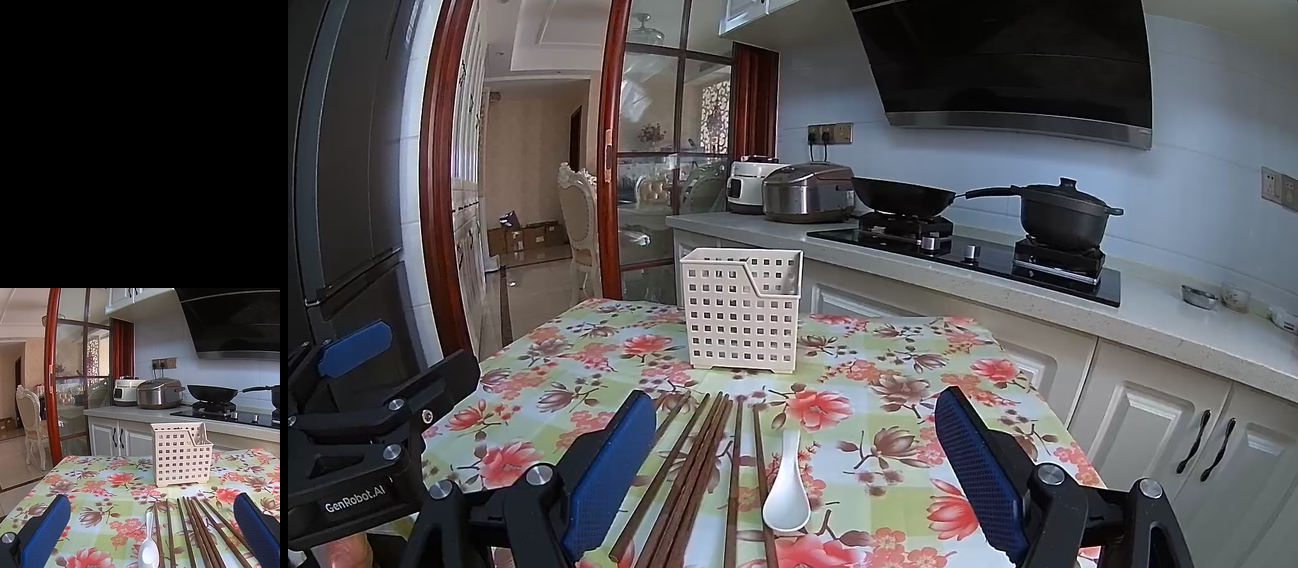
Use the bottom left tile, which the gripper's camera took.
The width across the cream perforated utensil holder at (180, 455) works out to 6 in.
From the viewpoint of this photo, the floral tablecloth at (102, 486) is 19 in away.
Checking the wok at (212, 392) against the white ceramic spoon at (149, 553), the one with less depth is the white ceramic spoon.
